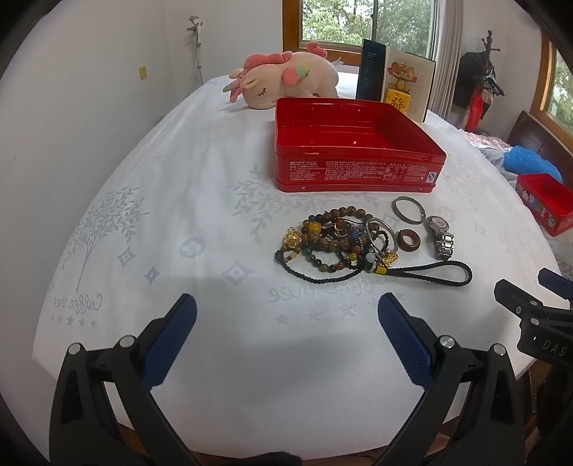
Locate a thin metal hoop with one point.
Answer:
[409, 210]

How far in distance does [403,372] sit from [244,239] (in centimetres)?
21.0

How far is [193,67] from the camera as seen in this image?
4.309 feet

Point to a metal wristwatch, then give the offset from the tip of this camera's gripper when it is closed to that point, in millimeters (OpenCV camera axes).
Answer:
(441, 234), offset (189, -35, 91)

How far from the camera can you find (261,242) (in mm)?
238

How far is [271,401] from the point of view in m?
0.14

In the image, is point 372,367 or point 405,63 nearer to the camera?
point 372,367

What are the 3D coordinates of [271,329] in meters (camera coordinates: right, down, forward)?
(-0.014, 0.080, 0.177)

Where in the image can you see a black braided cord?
(435, 274)

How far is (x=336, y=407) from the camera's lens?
0.13 meters

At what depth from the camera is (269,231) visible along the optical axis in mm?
247

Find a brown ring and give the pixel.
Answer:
(409, 241)

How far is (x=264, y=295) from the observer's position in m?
0.20

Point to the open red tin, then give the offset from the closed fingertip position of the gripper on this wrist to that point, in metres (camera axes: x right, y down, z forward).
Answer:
[358, 172], offset (0.091, -0.116, 0.134)

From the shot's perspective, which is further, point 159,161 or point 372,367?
point 159,161

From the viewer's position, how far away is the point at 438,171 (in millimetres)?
259

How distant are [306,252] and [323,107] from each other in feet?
1.10

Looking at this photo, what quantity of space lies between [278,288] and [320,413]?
4.74 inches

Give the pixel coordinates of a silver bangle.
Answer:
(385, 234)

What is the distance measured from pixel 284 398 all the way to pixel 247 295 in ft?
0.33

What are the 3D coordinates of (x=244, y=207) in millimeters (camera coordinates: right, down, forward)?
(-54, -36, 274)

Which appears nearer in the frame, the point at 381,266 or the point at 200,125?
the point at 381,266

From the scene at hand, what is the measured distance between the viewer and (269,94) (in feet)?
1.54
